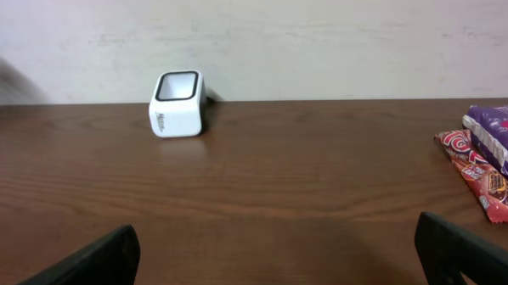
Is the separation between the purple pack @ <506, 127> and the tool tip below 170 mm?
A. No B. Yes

A

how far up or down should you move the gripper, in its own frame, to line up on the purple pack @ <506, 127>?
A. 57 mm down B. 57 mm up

A

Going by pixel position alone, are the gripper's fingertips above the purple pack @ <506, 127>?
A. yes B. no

B

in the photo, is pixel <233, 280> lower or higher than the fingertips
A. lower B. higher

A

